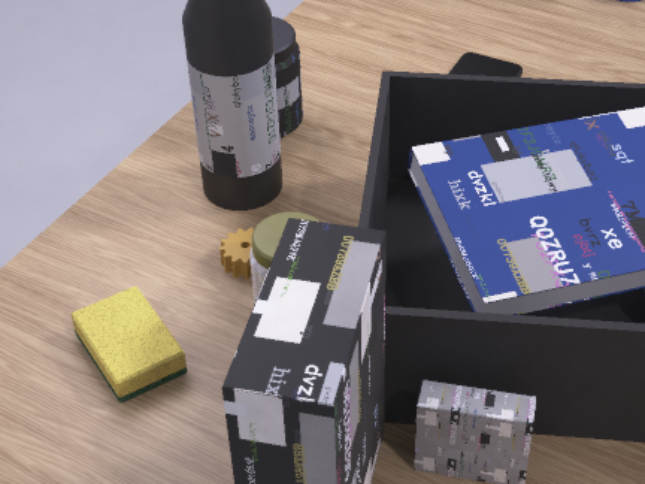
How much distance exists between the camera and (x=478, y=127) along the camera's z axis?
3.505 feet

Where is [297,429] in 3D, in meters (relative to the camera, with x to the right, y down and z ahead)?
(-0.014, 0.108, 0.678)

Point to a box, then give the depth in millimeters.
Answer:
(309, 407), 662 millimeters

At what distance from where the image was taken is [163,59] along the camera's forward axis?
9.127 feet

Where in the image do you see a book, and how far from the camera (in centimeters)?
(578, 209), 91.1 centimeters

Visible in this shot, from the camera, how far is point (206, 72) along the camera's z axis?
998 millimetres

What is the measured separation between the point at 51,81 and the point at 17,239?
0.55 metres

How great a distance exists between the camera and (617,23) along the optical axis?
1317 mm

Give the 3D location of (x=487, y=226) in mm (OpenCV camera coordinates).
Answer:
(126, -12, 894)

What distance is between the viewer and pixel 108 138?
255.9 centimetres

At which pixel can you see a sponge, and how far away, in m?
[129, 344], 0.941 m

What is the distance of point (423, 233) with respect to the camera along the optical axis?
3.482ft

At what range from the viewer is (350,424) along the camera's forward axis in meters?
0.72

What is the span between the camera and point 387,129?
1054mm

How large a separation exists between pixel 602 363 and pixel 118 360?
371mm
